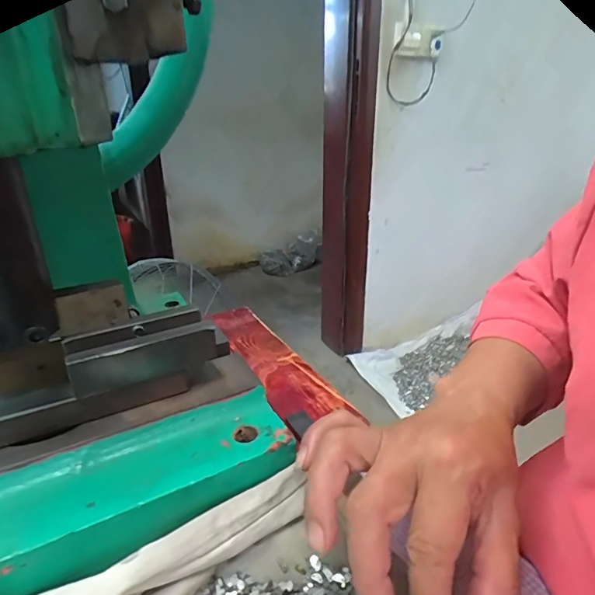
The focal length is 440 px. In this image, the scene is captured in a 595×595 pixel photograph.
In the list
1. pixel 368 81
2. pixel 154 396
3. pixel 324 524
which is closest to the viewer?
pixel 324 524

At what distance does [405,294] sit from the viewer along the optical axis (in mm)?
1879

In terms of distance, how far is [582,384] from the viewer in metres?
0.225

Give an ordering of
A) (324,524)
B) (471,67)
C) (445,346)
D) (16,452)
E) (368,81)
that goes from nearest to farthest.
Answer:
(324,524) → (16,452) → (368,81) → (471,67) → (445,346)

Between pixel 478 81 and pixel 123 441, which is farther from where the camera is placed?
pixel 478 81

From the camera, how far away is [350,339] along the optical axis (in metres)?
1.872

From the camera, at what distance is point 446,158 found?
1.692m

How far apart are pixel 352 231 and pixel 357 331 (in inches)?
16.96

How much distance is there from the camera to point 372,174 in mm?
1507

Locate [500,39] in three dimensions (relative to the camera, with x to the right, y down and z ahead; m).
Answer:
(0.703, -0.894, 1.510)

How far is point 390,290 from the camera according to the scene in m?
1.818

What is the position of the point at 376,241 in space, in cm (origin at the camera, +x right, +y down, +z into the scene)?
(30.3, -21.3, 167.5)

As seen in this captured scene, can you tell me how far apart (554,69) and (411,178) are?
72.5cm

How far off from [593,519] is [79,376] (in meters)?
0.273

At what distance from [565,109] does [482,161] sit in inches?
16.91

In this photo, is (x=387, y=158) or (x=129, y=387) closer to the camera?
(x=129, y=387)

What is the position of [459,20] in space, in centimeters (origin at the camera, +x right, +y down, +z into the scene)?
(50.9, -87.1, 137.2)

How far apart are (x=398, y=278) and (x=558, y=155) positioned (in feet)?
3.069

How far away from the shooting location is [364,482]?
0.645 feet

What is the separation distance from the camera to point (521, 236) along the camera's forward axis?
2.091 metres

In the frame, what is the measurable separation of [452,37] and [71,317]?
5.063 feet

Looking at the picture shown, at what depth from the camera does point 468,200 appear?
6.134ft

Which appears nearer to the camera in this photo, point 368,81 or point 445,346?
point 368,81
